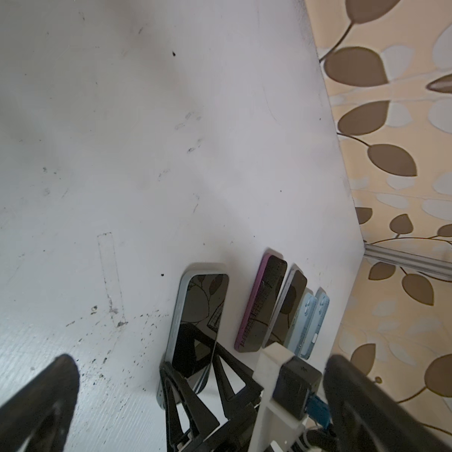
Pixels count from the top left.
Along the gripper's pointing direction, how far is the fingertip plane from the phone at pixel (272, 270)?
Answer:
approximately 261 mm
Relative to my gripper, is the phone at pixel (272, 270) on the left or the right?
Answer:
right
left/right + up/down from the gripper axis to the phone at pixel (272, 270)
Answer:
113 mm right and 147 mm down
